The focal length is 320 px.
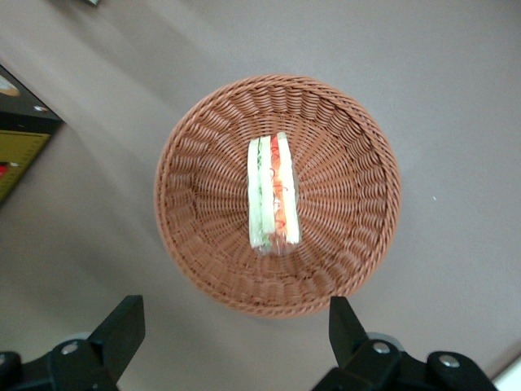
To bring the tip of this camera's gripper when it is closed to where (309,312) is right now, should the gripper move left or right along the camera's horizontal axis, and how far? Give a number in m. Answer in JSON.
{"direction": "right", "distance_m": 0.070}

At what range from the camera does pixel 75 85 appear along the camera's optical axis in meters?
0.428

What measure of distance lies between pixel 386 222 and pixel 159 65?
0.351 m

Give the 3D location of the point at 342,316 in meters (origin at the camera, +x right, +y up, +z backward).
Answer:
(0.031, -0.046, -0.124)

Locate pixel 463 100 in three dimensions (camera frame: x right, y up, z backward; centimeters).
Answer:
(25.3, 12.5, -39.7)

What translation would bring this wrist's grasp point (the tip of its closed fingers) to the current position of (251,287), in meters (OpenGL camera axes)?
(-0.002, -0.064, -0.255)

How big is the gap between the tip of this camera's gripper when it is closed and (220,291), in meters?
0.251

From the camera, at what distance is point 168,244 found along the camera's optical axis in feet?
1.291

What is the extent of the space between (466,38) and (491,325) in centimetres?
38.3

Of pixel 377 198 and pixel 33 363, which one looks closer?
pixel 33 363

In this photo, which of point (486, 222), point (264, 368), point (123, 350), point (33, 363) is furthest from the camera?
point (264, 368)

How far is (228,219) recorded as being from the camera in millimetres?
427

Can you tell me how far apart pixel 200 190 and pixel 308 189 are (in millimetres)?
144

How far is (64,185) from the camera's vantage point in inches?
17.66

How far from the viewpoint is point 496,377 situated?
17.54 inches

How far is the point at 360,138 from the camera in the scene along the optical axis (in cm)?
37.2

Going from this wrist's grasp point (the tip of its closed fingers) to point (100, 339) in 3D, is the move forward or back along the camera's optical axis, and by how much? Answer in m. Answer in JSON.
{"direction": "back", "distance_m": 0.052}

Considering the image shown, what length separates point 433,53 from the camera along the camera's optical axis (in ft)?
1.285

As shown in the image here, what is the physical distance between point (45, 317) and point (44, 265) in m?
0.085

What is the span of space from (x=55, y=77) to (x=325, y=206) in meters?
0.406

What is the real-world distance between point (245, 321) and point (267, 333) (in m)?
0.038

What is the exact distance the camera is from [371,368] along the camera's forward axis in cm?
9.3

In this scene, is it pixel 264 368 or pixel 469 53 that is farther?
pixel 264 368

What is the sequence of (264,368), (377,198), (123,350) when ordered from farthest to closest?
(264,368) > (377,198) > (123,350)

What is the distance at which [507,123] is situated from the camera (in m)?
0.398

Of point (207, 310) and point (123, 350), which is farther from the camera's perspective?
point (207, 310)

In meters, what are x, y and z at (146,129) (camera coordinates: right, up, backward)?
(-0.159, 0.096, -0.429)
